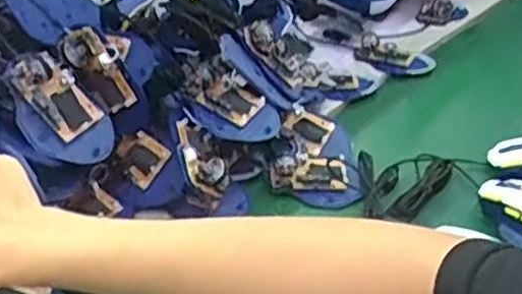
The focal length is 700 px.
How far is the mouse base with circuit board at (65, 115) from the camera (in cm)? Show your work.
Endpoints: (15, 59), (101, 161)
True span ~ 11.8 cm
Apparent span = sqrt((101 - 15)**2 + (161 - 59)**2) = 133 px
Depth = focal length * true span / apparent span = 700 * 11.8 / 133 = 62.1 cm
